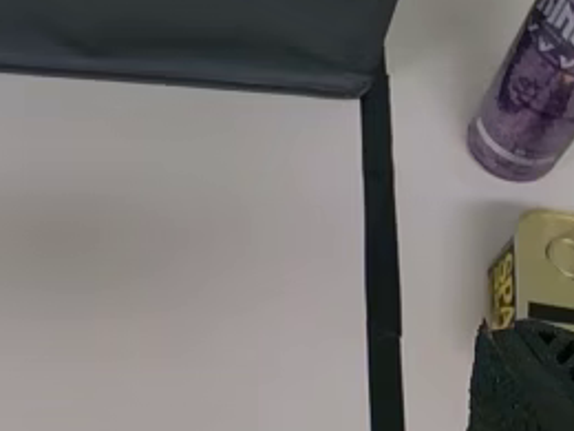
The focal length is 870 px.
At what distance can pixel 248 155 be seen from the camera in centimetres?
52.1

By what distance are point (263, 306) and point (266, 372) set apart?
38 millimetres

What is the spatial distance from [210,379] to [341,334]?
7.5 centimetres

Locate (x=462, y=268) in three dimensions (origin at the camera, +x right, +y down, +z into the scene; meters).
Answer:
(0.099, 0.031, 0.501)

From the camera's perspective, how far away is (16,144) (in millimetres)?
505

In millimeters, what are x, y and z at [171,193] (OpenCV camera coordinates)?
(-67, -12, 501)

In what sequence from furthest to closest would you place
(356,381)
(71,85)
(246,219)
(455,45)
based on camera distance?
(455,45) > (71,85) > (246,219) > (356,381)

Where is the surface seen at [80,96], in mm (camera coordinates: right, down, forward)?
(-125, -72, 528)

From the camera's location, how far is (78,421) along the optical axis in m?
0.428

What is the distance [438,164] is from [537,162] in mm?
57

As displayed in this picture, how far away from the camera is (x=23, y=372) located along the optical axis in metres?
0.436

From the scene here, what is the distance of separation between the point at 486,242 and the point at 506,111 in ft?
0.245

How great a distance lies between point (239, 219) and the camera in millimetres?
498

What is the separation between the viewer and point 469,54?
22.96 inches

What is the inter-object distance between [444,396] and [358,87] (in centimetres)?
19.8

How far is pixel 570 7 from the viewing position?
0.423 metres

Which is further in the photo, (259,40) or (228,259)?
(259,40)

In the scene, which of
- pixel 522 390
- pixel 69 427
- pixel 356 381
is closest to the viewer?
pixel 522 390

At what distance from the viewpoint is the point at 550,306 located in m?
0.445

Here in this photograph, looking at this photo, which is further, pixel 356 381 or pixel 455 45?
pixel 455 45

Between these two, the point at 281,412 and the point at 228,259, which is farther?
the point at 228,259

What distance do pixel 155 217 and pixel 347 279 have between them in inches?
4.48

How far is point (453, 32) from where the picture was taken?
1.942ft
